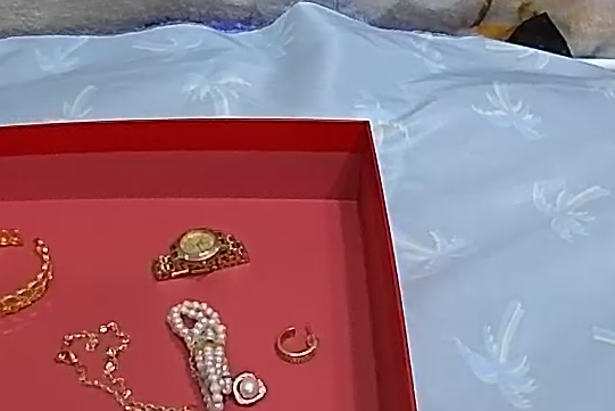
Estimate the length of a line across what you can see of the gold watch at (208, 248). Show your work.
Physical size ≈ 4.0 cm
Endpoints: (158, 257), (241, 243)
Size in pixels = √((241 - 158)² + (257 - 243)²) = 84 px
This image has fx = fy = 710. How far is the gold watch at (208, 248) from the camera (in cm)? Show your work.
Distance = focal length × physical size / size in pixels = 710 × 4.0 / 84 = 33.8 cm
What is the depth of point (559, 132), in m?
0.37
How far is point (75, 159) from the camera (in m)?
0.36
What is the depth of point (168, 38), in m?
0.47
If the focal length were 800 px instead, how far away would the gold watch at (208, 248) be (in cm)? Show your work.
Distance = focal length × physical size / size in pixels = 800 × 4.0 / 84 = 38.1 cm
